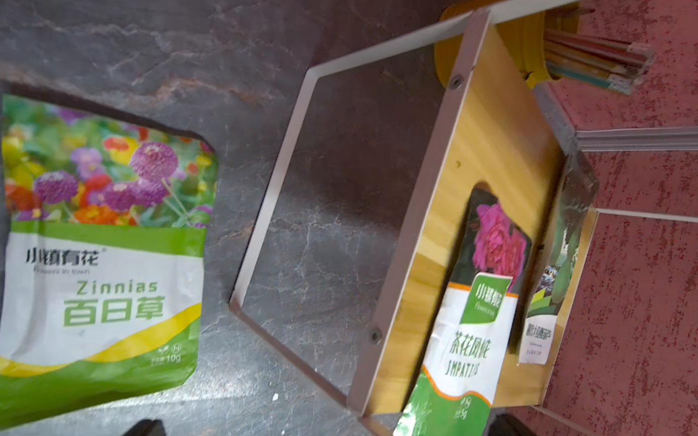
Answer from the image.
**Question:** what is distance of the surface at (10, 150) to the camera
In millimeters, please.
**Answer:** Roughly 171 millimeters.

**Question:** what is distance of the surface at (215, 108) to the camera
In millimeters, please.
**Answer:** Roughly 250 millimeters.

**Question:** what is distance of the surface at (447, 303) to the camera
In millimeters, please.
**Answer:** Roughly 186 millimeters.

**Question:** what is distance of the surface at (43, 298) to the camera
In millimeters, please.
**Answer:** Roughly 184 millimeters.

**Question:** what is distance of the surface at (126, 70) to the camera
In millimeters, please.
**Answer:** Roughly 211 millimeters.

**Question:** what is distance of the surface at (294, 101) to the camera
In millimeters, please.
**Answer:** Roughly 296 millimeters.

